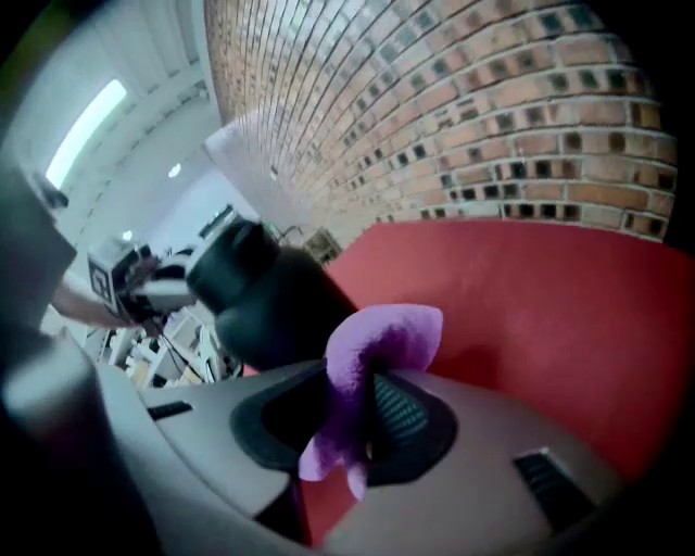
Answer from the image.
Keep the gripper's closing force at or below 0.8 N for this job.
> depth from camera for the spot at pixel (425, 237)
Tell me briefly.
The spot at pixel (425, 237) sits about 12.7 in away.
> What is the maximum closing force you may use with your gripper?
The maximum closing force is 0.8 N.
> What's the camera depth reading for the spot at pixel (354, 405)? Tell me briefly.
Roughly 3.3 in from the viewpoint.
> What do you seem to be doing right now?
Holding a soft purple item
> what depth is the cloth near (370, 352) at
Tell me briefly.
It's about 3.7 in away.
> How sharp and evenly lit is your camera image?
The image is somewhat soft and strongly fisheye-distorted, with dark edges and a bright ceiling light at the upper left.
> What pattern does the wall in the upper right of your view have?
Brick with light mortar lines
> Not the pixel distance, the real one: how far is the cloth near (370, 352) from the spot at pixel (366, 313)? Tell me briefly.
approx 1.0 in
